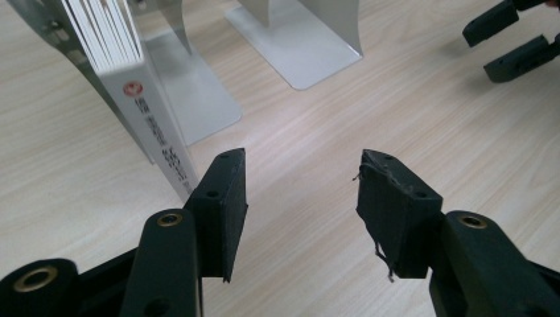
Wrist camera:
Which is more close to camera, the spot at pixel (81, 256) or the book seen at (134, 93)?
the book seen at (134, 93)
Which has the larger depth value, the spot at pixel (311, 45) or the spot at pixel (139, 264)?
the spot at pixel (311, 45)
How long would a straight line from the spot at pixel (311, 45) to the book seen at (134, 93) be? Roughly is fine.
0.22 m
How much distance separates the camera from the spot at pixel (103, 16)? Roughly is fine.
0.10 m
